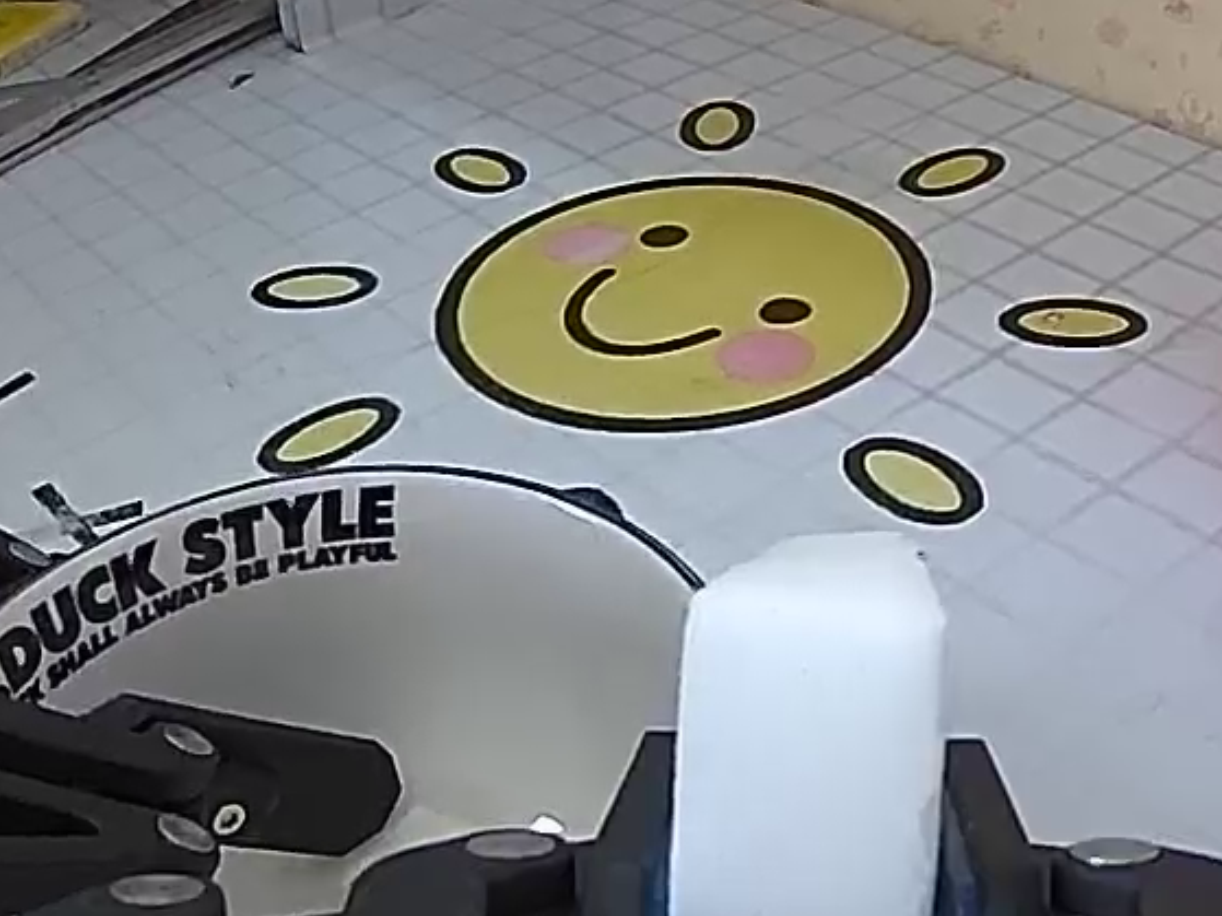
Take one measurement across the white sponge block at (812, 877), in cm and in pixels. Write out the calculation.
True span ≈ 1.7 cm
Edge pixels: (672, 872), (932, 882)
Apparent span = √((932 - 672)² + (882 - 872)²) = 260 px
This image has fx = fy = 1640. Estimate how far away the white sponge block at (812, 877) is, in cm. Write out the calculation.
Depth = focal length · true span / apparent span = 1640 · 1.7 / 260 = 10.7 cm
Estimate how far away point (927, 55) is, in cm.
52.2
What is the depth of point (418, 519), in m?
0.23
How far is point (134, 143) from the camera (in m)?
0.50
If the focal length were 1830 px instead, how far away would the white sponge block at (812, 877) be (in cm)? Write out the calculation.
Depth = focal length · true span / apparent span = 1830 · 1.7 / 260 = 12.0 cm
